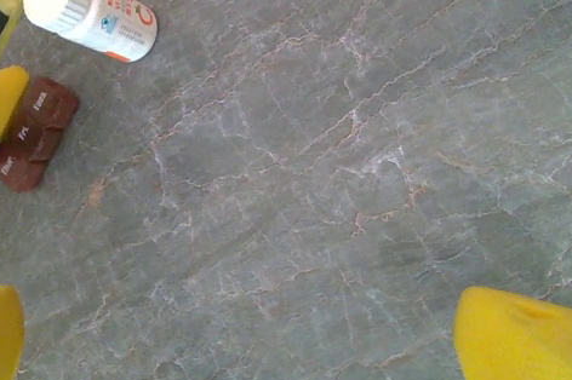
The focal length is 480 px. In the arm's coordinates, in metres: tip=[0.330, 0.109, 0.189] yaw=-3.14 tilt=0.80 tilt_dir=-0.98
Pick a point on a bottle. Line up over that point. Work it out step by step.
Bottle: pixel (86, 12)
Going straight down, the gripper lands at: (408, 255)
Error right in the image ≈ -0.162 m
Error up in the image ≈ 0.141 m
Image right, in the arm's axes = (cos(yaw), sin(yaw)) = (cos(-3.14), sin(-3.14)) = (-1.000, -0.002)
Image up, in the arm's axes = (-sin(yaw), cos(yaw)) = (0.002, -1.000)
Move = error right * image right + error up * image up = -0.162 * (-1.000, -0.002) + 0.141 * (0.002, -1.000) = (0.162, -0.141) m
Goal = tip + move = (0.330, 0.109) + (0.162, -0.141) = (0.492, -0.032) m
Distance to move = sqrt(0.162^2 + (-0.141)^2) = 0.215 m
Lined up already (within 0.02 m)? 0.215 >= 0.02, so no
